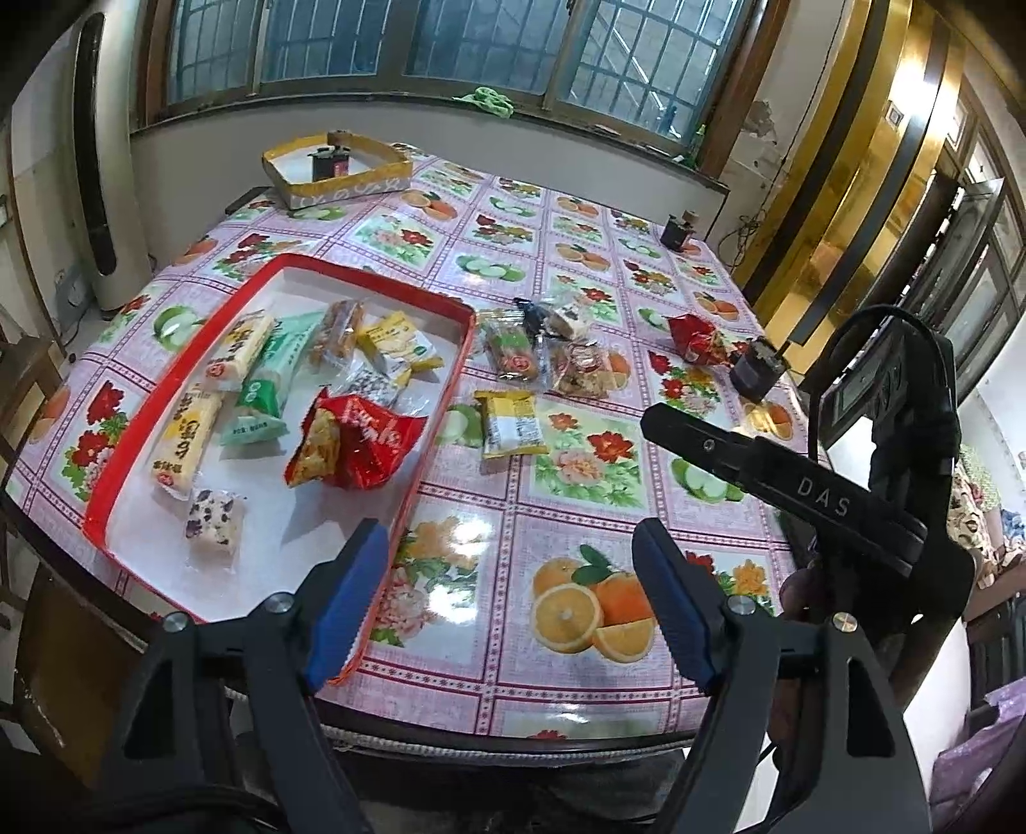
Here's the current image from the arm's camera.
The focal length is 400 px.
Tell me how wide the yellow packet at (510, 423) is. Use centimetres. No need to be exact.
Just about 4 centimetres.

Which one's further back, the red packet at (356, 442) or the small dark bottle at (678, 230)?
That's the small dark bottle.

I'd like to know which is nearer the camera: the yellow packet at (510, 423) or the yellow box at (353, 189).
It looks like the yellow packet is nearer.

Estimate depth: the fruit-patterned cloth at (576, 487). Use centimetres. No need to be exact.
The fruit-patterned cloth at (576, 487) sits about 28 centimetres away.

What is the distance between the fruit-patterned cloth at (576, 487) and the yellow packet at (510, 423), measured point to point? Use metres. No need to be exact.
It's about 0.07 metres.

